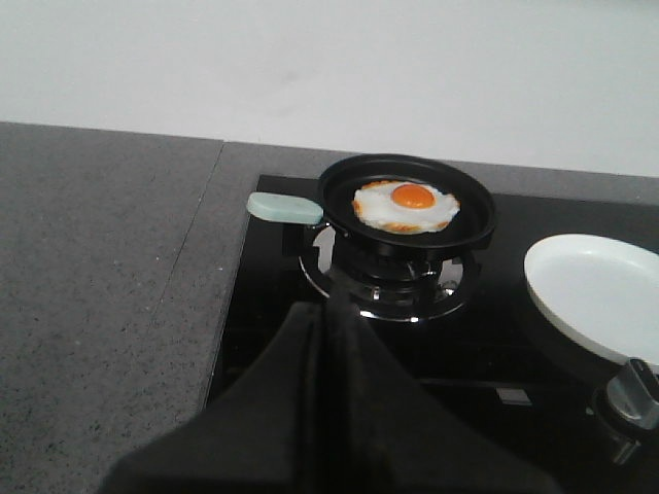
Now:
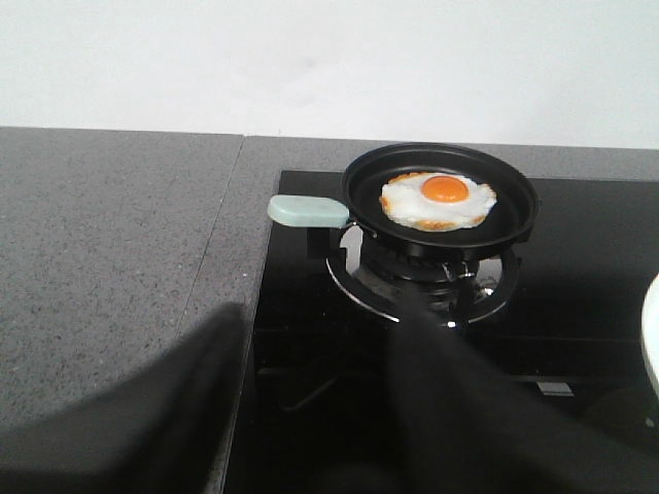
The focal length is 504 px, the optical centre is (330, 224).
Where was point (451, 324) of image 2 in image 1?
[414, 320]
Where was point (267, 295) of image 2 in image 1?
[241, 289]
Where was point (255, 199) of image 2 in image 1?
[233, 199]
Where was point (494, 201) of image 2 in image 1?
[458, 209]
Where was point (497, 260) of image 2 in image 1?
[459, 265]
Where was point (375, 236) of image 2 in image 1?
[346, 235]
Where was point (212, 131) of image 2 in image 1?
[193, 134]
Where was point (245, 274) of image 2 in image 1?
[221, 268]
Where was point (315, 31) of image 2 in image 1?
[298, 45]
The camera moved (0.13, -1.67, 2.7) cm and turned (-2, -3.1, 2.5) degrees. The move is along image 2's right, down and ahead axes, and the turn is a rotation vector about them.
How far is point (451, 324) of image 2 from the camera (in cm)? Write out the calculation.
Match in image 1: (414, 320)
Lens distortion: small
Without the rotation = (414, 320) rotated by (2, 3.1, -2.5) degrees = (445, 298)
Disparity in y = 298 − 324 = -26 px
Pixels from centre = 298 − 224 = 74 px
Depth = (focal length × move down − pixels from centre × move ahead) ÷ disparity = (504 × (-1.67) − 74 × 2.7) ÷ (-26) = (-841.68 − 199.8) ÷ (-26) = -1041.48 ÷ (-26) = 40.1 cm
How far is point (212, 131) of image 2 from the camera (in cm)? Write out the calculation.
Match in image 1: (193, 134)
Lens distortion: small
Without the rotation = (193, 134) rotated by (2, 3.1, -2.5) degrees = (217, 123)
Disparity in y = 123 − 131 = -8 px, too small to triangulate
Estimated depth ≈ 70.9 cm
